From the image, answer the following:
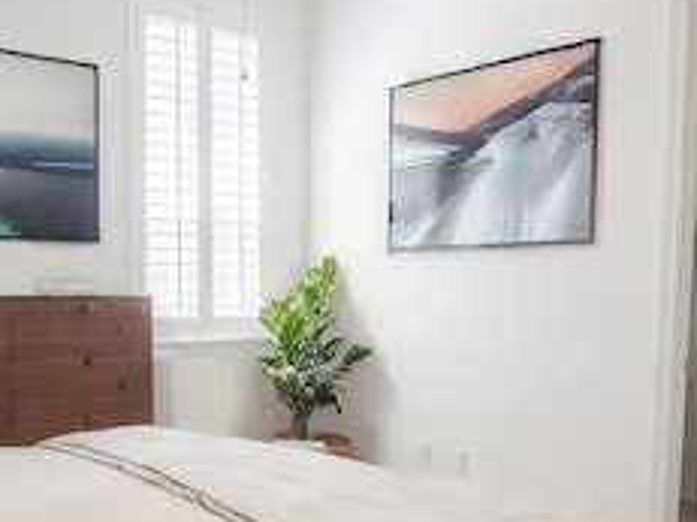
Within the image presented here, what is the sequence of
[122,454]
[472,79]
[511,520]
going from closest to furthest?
[511,520], [122,454], [472,79]

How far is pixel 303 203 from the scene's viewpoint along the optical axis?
5.27 meters

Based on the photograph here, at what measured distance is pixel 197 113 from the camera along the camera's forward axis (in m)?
4.76

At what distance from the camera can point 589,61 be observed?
13.2 feet

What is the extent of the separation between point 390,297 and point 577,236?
3.69 feet

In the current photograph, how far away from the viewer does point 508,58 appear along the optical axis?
431 centimetres

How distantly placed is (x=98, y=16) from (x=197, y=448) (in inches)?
102

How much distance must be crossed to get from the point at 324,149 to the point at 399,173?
626 mm

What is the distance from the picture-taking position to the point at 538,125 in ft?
13.7

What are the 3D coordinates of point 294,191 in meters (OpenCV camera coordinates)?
(-0.33, -0.38, 5.21)

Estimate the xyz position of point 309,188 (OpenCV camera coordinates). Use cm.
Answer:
(-25, -40, 527)

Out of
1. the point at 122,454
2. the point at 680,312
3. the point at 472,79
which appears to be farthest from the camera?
the point at 472,79

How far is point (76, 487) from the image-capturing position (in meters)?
2.13

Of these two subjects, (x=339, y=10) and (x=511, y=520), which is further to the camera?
(x=339, y=10)

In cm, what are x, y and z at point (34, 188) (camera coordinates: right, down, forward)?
(-147, -33, 410)

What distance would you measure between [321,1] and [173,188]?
141cm

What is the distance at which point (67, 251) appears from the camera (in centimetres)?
420

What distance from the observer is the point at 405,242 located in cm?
470

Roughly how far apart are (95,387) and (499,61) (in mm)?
2353

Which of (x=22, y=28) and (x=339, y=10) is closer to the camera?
(x=22, y=28)

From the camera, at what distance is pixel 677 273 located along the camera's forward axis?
3.71 m

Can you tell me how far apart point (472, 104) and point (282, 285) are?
57.2 inches

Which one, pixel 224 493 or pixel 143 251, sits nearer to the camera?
pixel 224 493
